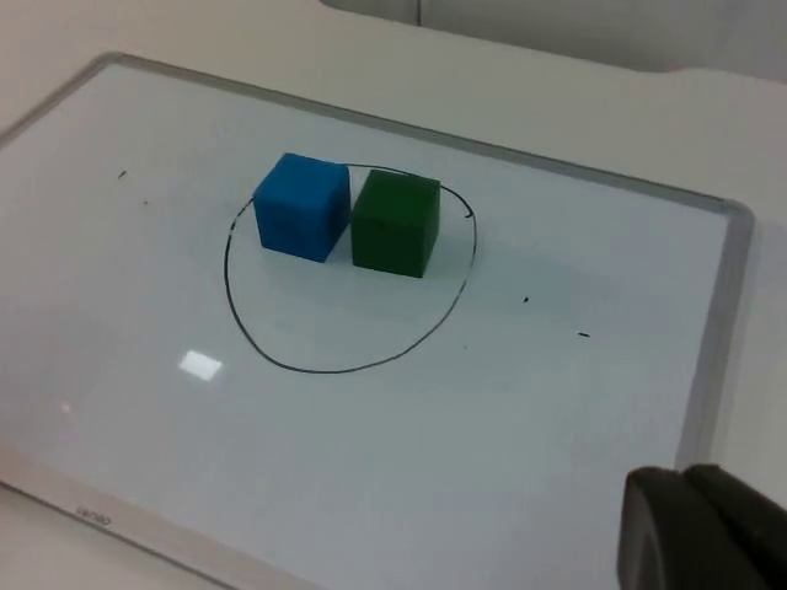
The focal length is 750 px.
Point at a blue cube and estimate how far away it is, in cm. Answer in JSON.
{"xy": [301, 199], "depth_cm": 48.8}
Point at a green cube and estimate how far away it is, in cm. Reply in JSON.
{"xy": [395, 221], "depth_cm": 47.5}
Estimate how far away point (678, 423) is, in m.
0.43
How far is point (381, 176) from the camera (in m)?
0.50
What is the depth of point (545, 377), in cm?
45.4
